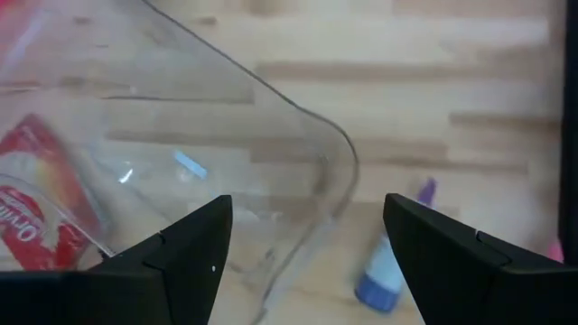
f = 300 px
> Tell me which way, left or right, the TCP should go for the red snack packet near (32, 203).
left
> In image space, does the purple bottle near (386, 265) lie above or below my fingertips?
below
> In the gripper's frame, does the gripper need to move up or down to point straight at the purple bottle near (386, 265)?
down
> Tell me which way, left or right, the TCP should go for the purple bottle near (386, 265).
right
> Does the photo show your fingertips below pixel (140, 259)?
no
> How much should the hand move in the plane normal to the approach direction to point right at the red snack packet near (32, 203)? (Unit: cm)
left: 27.5 centimetres, down: 9.0 centimetres
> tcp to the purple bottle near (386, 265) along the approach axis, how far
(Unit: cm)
12.3 centimetres
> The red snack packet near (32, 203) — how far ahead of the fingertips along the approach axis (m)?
0.170 metres
